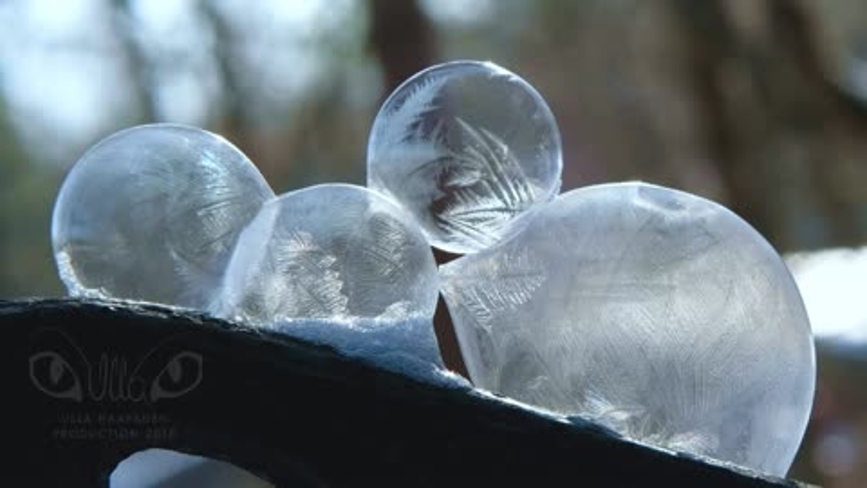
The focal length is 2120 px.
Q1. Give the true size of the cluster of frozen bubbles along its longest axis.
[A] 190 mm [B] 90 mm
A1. B

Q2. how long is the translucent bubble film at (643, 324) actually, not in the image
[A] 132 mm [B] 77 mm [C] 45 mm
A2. C

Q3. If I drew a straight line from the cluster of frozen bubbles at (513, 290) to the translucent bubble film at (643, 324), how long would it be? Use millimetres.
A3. 17 mm.

